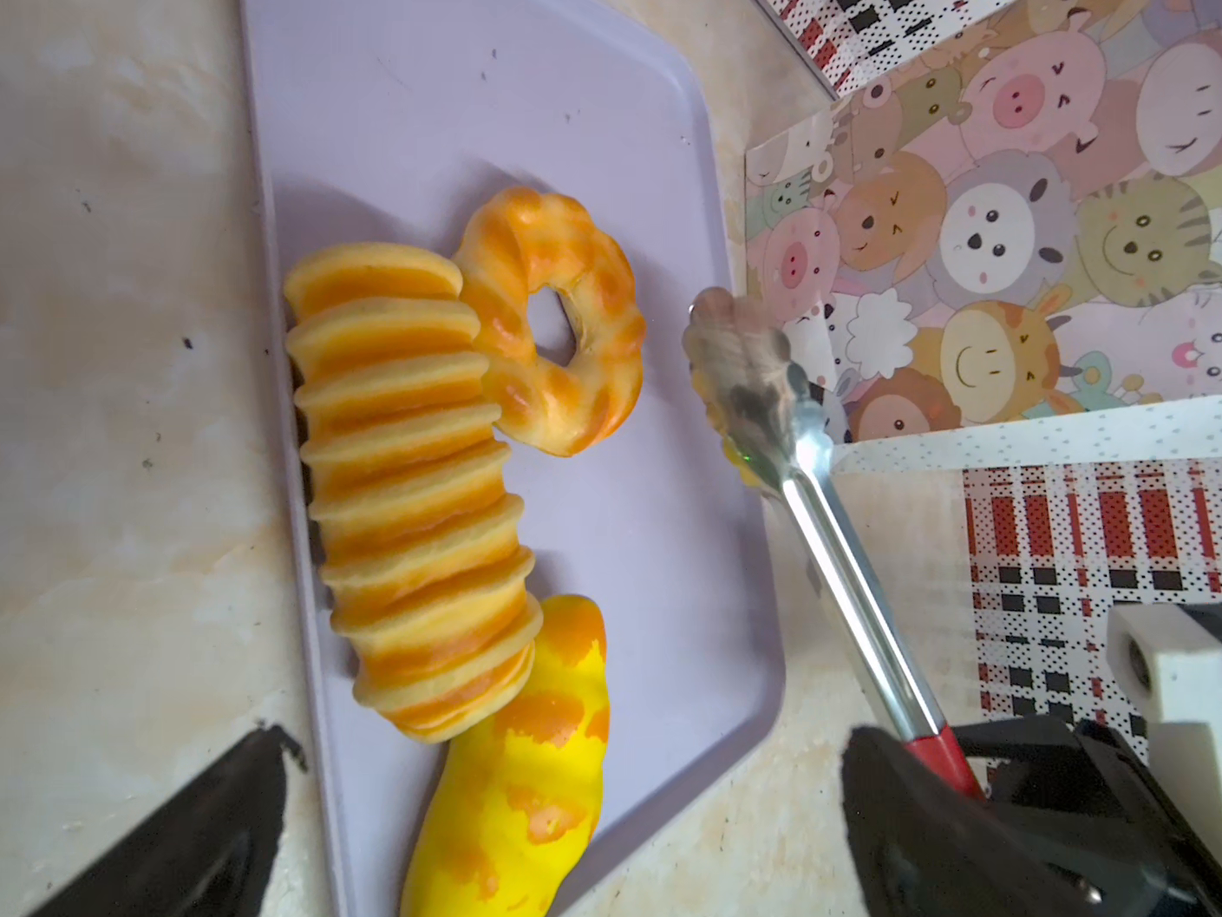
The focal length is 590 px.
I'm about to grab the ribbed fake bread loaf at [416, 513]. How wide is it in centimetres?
5.7
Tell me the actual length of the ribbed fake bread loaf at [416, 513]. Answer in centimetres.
14.1
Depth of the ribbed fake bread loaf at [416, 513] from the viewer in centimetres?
17.2
